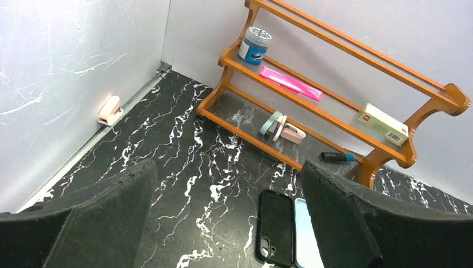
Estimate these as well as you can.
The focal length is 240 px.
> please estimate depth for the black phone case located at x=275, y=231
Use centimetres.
From the viewpoint of this photo, the black phone case located at x=275, y=231 is 47.3 cm away.
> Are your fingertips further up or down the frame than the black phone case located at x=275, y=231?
In the frame, the fingertips appear further up.
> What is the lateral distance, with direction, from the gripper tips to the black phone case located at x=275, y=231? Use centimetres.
Laterally, the black phone case located at x=275, y=231 lies away from the gripper tips by 8.7 cm to the right.
